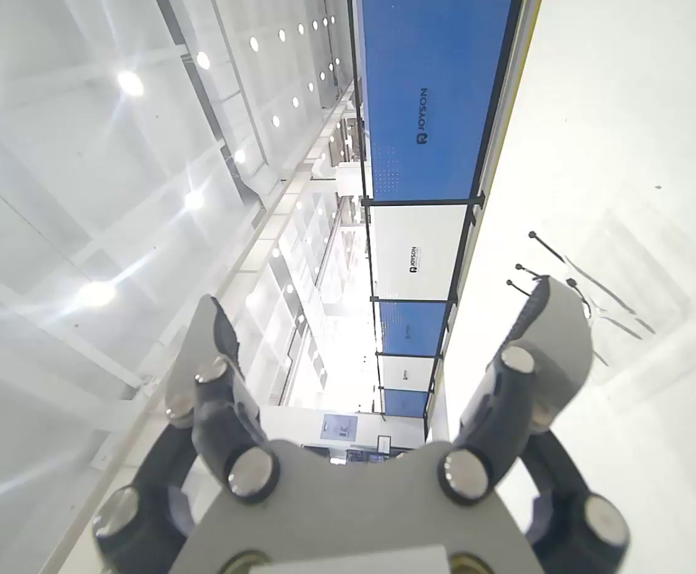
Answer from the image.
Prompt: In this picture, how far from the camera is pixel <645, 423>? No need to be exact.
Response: The camera is 16 centimeters from pixel <645, 423>.

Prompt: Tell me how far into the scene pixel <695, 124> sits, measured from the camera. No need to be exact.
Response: Depth: 13 centimeters.

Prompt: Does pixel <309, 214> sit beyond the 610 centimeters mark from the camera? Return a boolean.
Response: True

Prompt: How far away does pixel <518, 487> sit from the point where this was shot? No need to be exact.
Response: The camera is 33 centimeters from pixel <518, 487>.

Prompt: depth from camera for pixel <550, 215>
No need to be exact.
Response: I'd estimate 26 centimeters.

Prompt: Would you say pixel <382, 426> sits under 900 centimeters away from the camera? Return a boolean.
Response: True

